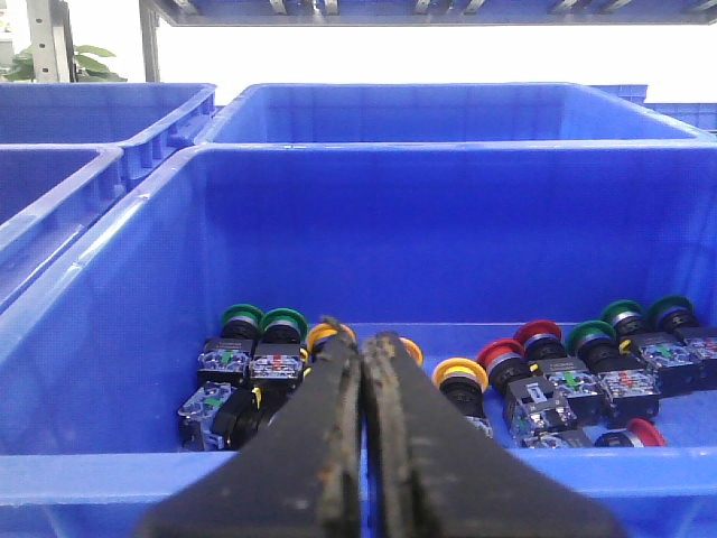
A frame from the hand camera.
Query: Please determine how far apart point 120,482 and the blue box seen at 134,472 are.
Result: 0.4 centimeters.
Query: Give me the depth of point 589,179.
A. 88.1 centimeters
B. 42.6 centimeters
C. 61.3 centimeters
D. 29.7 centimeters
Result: B
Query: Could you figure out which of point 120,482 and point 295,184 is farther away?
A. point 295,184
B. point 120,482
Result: A
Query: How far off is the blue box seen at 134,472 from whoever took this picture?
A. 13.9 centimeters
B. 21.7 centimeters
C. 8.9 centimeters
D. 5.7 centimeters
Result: A
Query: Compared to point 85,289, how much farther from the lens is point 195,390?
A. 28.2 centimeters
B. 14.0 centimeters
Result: B
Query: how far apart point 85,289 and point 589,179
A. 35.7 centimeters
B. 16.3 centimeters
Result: A
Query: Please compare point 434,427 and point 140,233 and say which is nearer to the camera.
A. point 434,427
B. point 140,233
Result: A
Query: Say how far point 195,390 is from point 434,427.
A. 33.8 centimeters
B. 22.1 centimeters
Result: A
